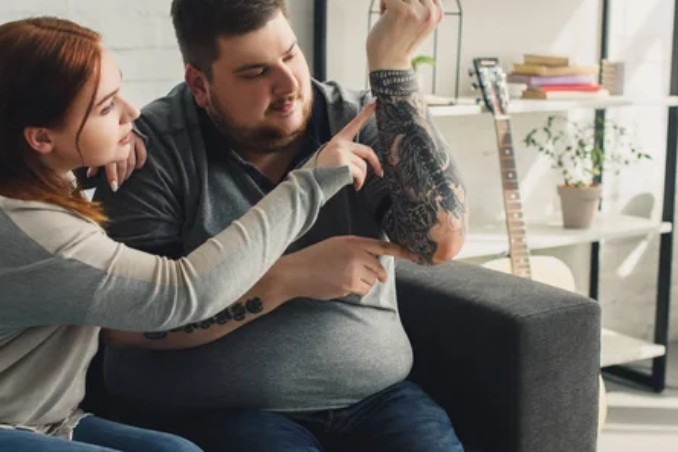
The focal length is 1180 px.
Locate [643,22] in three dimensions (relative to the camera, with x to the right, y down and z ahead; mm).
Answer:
(949, -635, 3691)

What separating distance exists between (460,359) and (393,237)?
0.29m

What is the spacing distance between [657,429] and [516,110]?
943 millimetres

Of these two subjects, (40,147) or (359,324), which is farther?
(359,324)

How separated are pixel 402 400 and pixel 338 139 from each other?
0.44 m

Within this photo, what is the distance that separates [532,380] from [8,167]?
0.90 metres

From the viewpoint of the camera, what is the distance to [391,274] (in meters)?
1.99

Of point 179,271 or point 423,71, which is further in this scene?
point 423,71

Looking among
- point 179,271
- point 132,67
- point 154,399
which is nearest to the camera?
point 179,271

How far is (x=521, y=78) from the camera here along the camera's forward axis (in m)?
3.21

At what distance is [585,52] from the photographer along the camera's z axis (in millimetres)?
3590

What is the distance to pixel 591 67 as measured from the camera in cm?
324

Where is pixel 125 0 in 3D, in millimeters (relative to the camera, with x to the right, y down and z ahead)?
(-482, -509, 2690)

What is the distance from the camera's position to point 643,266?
389 cm

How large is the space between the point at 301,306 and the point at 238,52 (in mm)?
398

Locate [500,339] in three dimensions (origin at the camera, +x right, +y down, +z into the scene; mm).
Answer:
(264, 186, 1936)

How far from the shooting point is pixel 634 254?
152 inches

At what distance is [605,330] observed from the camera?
143 inches

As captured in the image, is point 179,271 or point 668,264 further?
point 668,264

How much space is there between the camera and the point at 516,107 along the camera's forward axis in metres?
3.06

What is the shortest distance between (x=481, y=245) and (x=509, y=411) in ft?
4.01

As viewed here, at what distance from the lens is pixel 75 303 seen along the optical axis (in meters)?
1.50

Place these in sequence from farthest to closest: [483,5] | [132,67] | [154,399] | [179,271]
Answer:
[483,5], [132,67], [154,399], [179,271]
